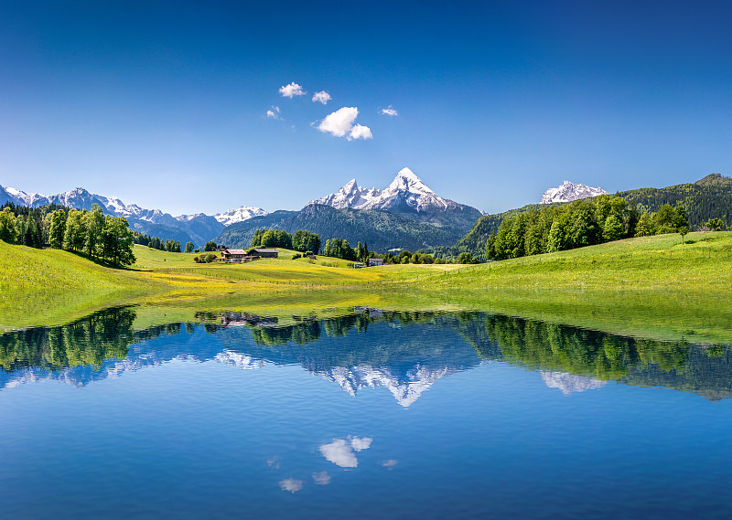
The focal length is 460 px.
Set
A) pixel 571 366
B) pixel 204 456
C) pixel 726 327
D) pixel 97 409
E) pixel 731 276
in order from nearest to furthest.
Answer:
pixel 204 456
pixel 97 409
pixel 571 366
pixel 726 327
pixel 731 276

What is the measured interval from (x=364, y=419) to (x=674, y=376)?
633 inches

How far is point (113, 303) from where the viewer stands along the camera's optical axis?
6375 centimetres

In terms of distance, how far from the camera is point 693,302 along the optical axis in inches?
2135

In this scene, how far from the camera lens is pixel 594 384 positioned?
22234 mm

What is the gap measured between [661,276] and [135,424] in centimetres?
8375

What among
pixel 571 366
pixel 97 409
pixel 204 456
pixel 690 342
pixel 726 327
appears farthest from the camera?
pixel 726 327

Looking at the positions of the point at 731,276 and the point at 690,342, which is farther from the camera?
the point at 731,276

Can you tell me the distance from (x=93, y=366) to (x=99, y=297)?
2100 inches

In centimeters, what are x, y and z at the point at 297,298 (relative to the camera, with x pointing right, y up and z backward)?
(-1141, -643, -7694)

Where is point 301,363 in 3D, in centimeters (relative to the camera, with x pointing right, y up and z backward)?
(-395, -634, -2817)

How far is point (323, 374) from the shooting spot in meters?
25.3

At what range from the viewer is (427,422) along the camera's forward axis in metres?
17.8

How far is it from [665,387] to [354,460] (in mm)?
15663

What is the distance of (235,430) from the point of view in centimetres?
1702

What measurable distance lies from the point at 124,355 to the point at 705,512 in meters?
30.8

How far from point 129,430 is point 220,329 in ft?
80.7

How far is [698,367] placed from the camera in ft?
78.7

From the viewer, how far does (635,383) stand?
72.3ft

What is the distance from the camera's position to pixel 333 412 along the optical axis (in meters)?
18.8

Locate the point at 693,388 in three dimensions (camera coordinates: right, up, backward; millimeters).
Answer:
(14810, -5841, -20812)

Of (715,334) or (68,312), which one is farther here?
(68,312)
